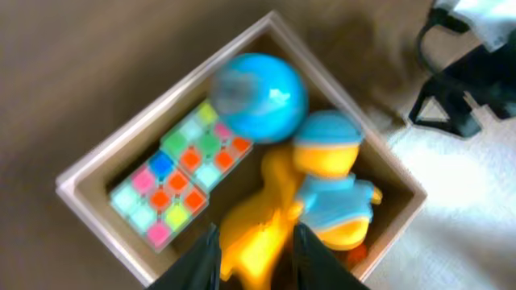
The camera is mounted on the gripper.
<question>Would pushing the blue cap at (328,128) to the left, as seen from the camera, move it toward the multicoloured checkered block at (203,146)?</question>
<answer>yes</answer>
<question>After the multicoloured checkered block at (203,146) and the blue cap at (328,128) trade places, the multicoloured checkered block at (203,146) ends up on which side of where it started in the image, left or right?</question>
<answer>right</answer>
